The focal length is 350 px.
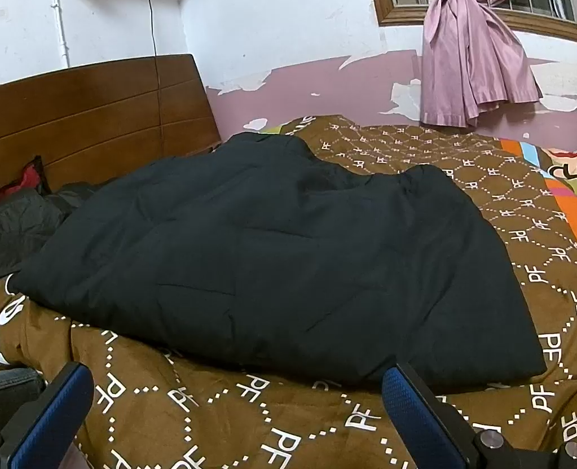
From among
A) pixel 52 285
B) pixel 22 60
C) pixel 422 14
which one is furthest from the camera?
pixel 422 14

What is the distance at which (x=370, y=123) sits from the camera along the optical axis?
4.504 feet

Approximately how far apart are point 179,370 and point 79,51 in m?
1.220

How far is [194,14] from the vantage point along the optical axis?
139.7 cm

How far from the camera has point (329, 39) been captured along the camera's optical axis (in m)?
1.272

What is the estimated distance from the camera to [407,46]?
3.826ft

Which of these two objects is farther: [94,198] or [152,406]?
[94,198]

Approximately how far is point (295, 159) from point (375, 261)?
16.2 cm

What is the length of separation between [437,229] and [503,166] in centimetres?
46.3

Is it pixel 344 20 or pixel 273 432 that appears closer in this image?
pixel 273 432

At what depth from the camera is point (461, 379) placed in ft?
0.773

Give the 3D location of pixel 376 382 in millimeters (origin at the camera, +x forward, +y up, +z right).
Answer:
(251, -114, 73)

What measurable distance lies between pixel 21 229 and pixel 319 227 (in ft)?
1.774

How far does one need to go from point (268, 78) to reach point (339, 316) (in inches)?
55.92

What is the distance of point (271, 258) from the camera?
0.276m

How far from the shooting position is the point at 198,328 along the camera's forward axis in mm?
269

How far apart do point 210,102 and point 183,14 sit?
1.634ft

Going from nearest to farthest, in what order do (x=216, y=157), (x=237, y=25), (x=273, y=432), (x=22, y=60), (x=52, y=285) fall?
(x=273, y=432) < (x=52, y=285) < (x=216, y=157) < (x=22, y=60) < (x=237, y=25)

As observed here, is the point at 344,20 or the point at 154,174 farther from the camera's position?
the point at 344,20

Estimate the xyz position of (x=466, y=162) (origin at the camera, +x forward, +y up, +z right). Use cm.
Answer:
(70.0, 16.8, 40.4)

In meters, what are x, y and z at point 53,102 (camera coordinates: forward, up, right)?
(0.828, 0.427, -0.694)

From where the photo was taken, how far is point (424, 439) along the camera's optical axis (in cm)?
7.6

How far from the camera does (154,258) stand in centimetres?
28.7
